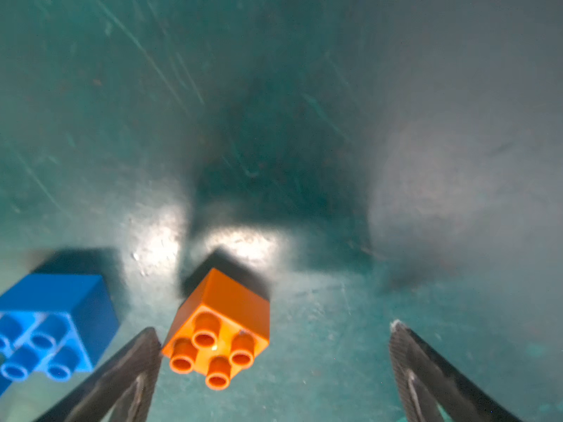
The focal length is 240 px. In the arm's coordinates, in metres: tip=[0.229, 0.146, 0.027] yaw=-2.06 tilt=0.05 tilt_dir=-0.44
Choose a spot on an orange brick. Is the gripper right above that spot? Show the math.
Orange brick: pixel (219, 333)
Spot straight below the gripper: (267, 344)
Offset right in the picture ≈ -0.017 m
Offset up in the picture ≈ 0.013 m
Picture right, in the arm's axes = (cos(yaw), sin(yaw)) = (cos(-2.06), sin(-2.06)) = (-0.470, -0.883)
Picture up, in the arm's axes = (-sin(yaw), cos(yaw)) = (0.883, -0.470)
Move = offset right × picture right + offset up × picture up = -0.017 × (-0.470, -0.883) + 0.013 × (0.883, -0.470) = (0.019, 0.009) m
Goal = tip + move = (0.229, 0.146) + (0.019, 0.009) = (0.248, 0.155) m
Length of the move = √(0.019² + 0.009²) = 0.021 m
Lined up (within 0.02 m)? 0.021 ≥ 0.02, so no
